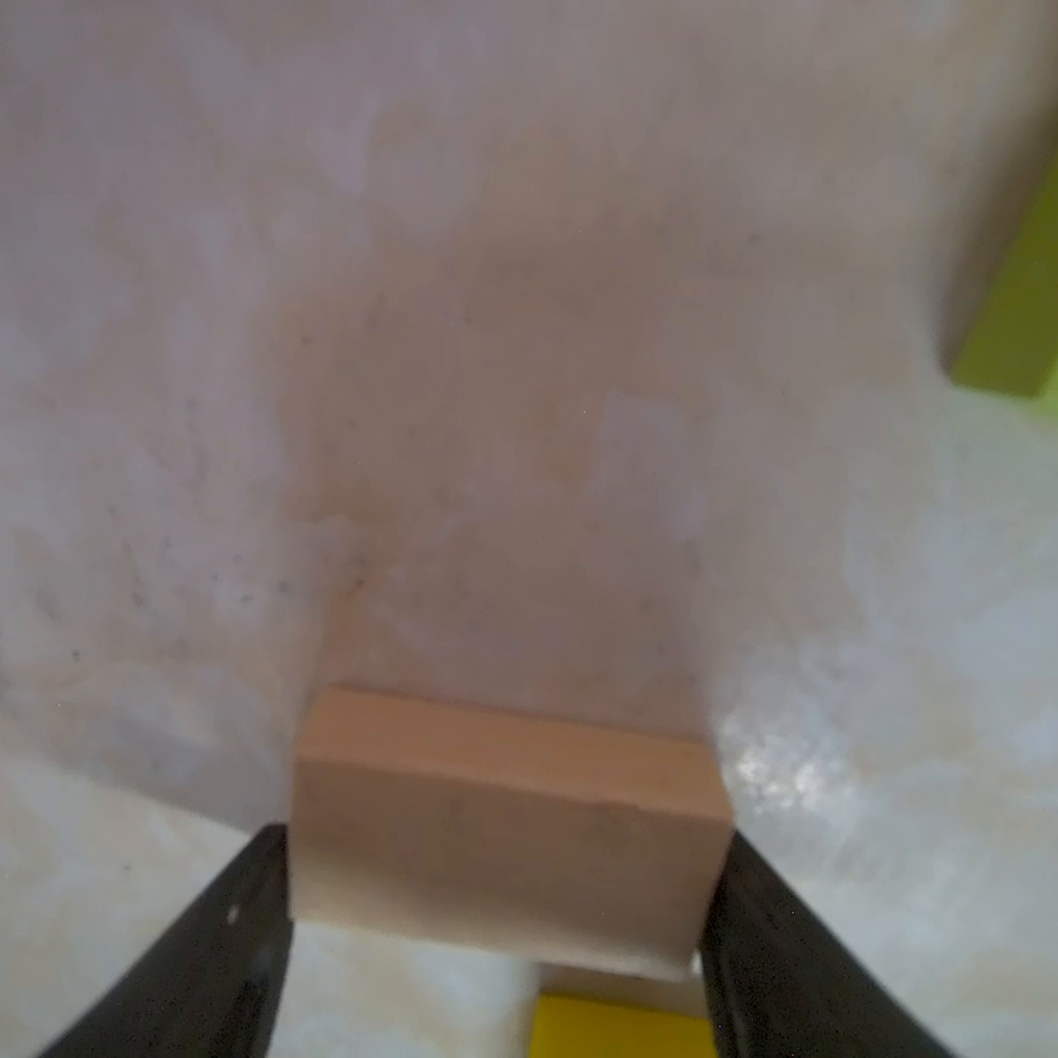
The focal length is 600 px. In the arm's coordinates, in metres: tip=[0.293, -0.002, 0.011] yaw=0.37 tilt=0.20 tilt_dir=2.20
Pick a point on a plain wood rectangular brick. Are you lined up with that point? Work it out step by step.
Plain wood rectangular brick: at (502, 787)
Spot straight below the gripper: (492, 859)
Gap right in the image ≈ 0.002 m
Gap up in the image ≈ 0.022 m
Image right, in the arm's axes = (cos(yaw), sin(yaw)) = (cos(0.37), sin(0.37)) = (0.932, 0.362)
Image up, in the arm's axes = (-sin(yaw), cos(yaw)) = (-0.362, 0.932)
Move = gap right × image right + gap up × image up = 0.002 × (0.932, 0.362) + 0.022 × (-0.362, 0.932) = (-0.006, 0.021) m
Target = tip + move = (0.293, -0.002) + (-0.006, 0.021) = (0.287, 0.019) m
Length of the move = √((-0.006)² + 0.021²) = 0.022 m
Lined up (within 0.02 m)? 0.022 ≥ 0.02, so no
